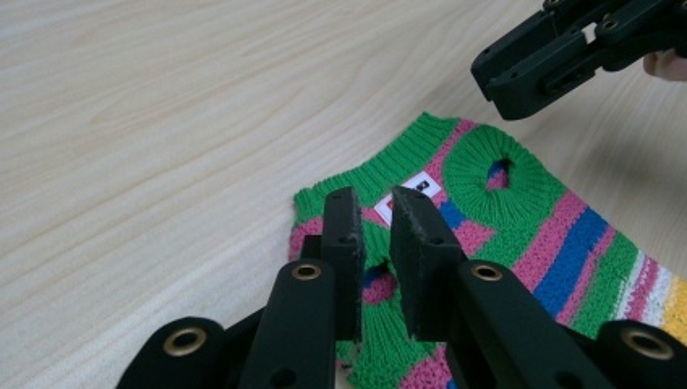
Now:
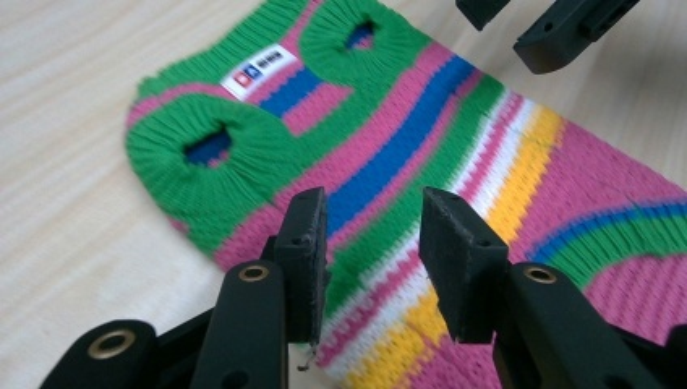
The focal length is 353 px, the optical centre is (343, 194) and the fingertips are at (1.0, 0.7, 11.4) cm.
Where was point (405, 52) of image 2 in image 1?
[543, 199]
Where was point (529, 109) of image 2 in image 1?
[665, 278]
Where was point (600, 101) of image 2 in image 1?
out of view
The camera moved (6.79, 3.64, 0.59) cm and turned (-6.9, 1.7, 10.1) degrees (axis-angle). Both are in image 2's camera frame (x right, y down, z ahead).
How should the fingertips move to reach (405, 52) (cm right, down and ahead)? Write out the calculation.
Match in image 1: (543, 199)
Lens distortion: small
Corrected for the turn = (543, 199) rotated by (6.9, -1.7, -10.1) degrees = (526, 123)
Parallax in x = 526 - 405 = 121 px
Pixels from centre = 526 - 343 = 183 px
Depth = (focal length * move right - pixels from centre * move ahead) / parallax = (353 * 6.79 - 183 * 0.59) / 121 = (2396.87 - 107.97) / 121 = 2288.9 / 121 = 18.9 cm
Right of the camera = (x - centre x) * depth / focal length = (405 - 343) * 18.9 / 353 = 3.3 cm
Down from the camera = (y - centre y) * depth / focal length = (52 - 194) * 18.9 / 353 = -7.6 cm
Offset = (right, down, depth) - fingertips = (3.3, -7.6, 18.9) - (1.0, 0.7, 11.4) = (2.3, -8.3, 7.5) cm
Between the fingers? no
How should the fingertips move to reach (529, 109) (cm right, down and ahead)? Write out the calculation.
Match in image 1: (665, 278)
Lens distortion: small
Corrected for the turn = (665, 278) rotated by (6.9, -1.7, -10.1) degrees = (648, 179)
Parallax in x = 648 - 529 = 119 px
Pixels from centre = 648 - 343 = 305 px
Depth = (focal length * move right - pixels from centre * move ahead) / parallax = (353 * 6.79 - 305 * 0.59) / 119 = (2396.87 - 179.95) / 119 = 2216.92 / 119 = 18.6 cm
Right of the camera = (x - centre x) * depth / focal length = (529 - 343) * 18.6 / 353 = 9.8 cm
Down from the camera = (y - centre y) * depth / focal length = (109 - 194) * 18.6 / 353 = -4.5 cm
Offset = (right, down, depth) - fingertips = (9.8, -4.5, 18.6) - (1.0, 0.7, 11.4) = (8.8, -5.2, 7.2) cm
Between the fingers? no
